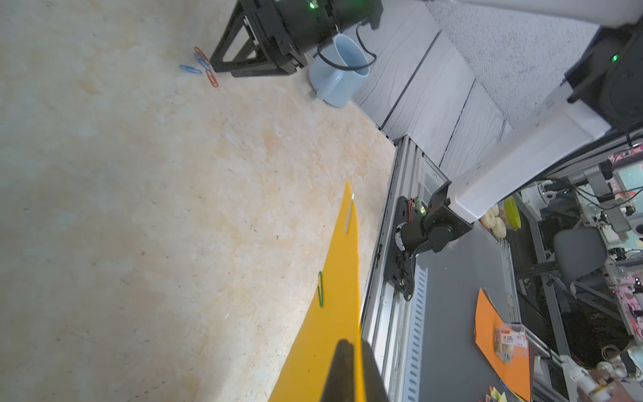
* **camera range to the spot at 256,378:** 11 inches.
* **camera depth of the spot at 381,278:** 17 inches.
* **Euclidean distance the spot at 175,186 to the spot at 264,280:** 6 inches.
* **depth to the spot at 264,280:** 13 inches.
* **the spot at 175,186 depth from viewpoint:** 12 inches.
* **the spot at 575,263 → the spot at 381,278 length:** 67 inches.
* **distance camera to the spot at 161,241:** 11 inches.
